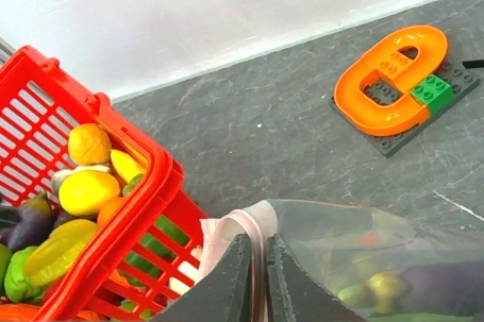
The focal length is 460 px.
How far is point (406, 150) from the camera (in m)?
0.50
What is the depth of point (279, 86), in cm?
67.1
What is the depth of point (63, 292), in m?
0.28
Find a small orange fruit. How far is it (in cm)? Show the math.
Pixel: (88, 138)
Edge pixels: (68, 144), (111, 144)
Size in pixels = 111 - 68 = 43 px
Real size ≈ 5.6 cm
Distance = focal length × real size / size in pixels = 460 × 5.6 / 43 = 59.9 cm
